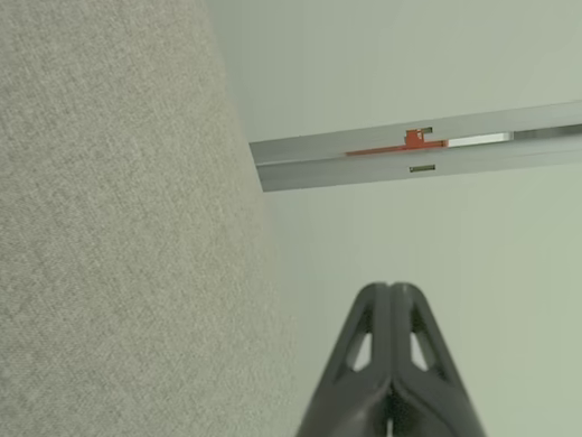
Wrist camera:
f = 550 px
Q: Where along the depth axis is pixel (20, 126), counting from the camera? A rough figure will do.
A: 21 centimeters.
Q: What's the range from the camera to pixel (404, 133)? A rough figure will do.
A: 73 centimeters.
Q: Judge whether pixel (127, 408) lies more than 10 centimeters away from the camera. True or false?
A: True.
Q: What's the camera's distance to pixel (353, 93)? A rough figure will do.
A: 72 centimeters.
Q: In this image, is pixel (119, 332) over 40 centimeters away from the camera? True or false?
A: False.
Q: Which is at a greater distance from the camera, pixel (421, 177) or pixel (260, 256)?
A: Pixel (421, 177).
